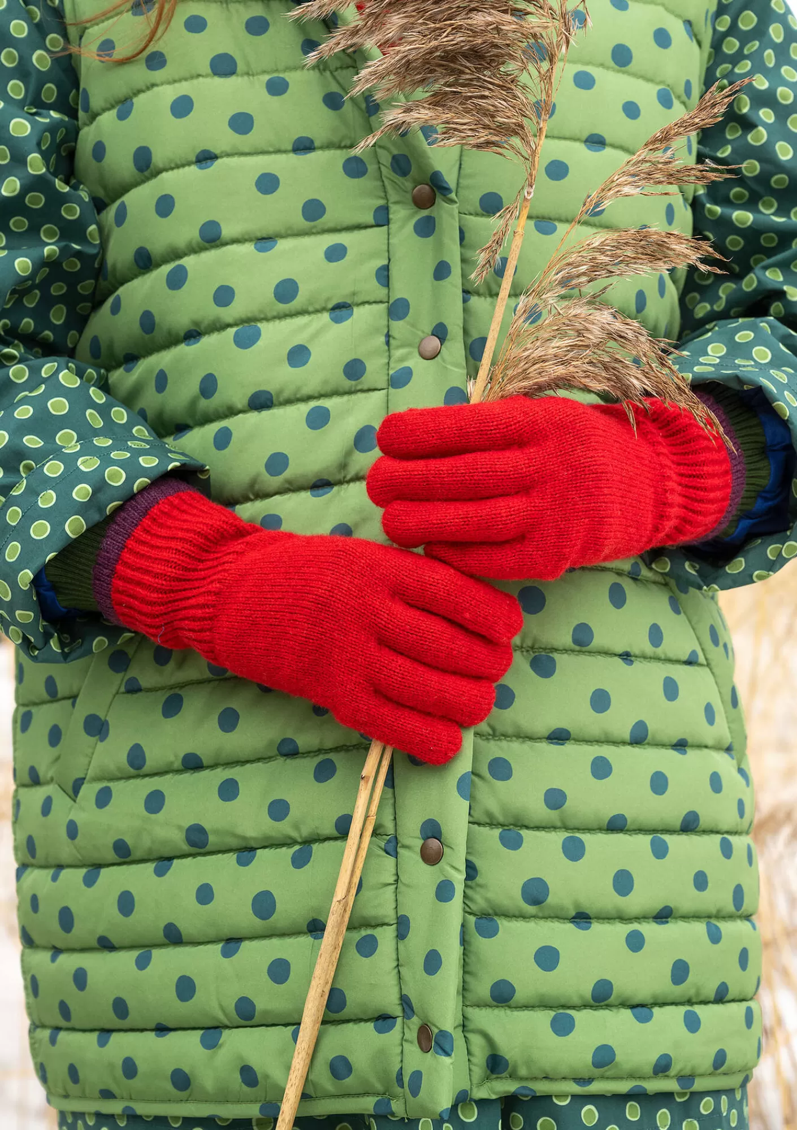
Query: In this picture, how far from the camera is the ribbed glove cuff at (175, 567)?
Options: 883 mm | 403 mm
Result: 883 mm
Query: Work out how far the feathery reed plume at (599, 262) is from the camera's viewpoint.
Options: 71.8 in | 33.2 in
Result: 33.2 in
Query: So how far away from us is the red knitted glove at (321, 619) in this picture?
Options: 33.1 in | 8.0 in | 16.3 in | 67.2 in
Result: 33.1 in
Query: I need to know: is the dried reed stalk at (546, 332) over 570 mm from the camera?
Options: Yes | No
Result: Yes
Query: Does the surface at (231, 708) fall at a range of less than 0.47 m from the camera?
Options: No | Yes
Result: No
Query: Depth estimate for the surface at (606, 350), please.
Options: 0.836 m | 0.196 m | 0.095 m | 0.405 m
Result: 0.836 m
